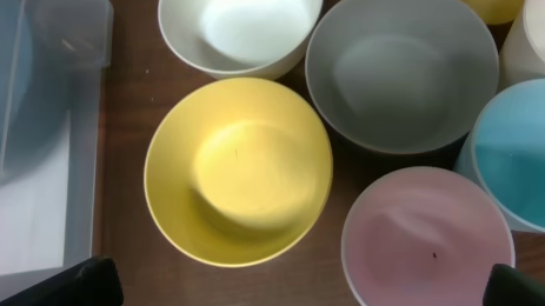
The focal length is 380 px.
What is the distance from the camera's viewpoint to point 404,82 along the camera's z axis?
27.6 centimetres

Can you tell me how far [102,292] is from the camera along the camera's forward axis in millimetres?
92

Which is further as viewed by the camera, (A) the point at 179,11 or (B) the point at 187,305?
(A) the point at 179,11

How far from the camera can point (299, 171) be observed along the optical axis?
0.272 m

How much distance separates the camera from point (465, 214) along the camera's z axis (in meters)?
0.194

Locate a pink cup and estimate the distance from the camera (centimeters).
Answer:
(427, 252), 24.0 centimeters

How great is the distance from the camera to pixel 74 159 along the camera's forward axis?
306 mm

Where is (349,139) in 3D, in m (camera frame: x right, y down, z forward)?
(0.046, -0.008, 0.225)

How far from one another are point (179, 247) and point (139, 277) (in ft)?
0.233

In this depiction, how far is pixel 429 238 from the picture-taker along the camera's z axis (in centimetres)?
24.2

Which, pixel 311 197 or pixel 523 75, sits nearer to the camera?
pixel 523 75

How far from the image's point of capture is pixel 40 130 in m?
0.246

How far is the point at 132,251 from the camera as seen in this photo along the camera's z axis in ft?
0.923

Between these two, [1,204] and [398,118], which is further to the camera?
[1,204]

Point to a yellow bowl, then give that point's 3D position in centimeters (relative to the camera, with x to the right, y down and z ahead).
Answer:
(239, 170), at (-2.3, 1.2, 28.1)

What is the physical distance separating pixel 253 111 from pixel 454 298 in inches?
6.77

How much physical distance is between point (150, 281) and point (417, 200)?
0.189 metres

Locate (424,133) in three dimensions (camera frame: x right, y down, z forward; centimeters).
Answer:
(10.7, -1.4, 26.2)

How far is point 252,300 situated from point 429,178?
14.5cm
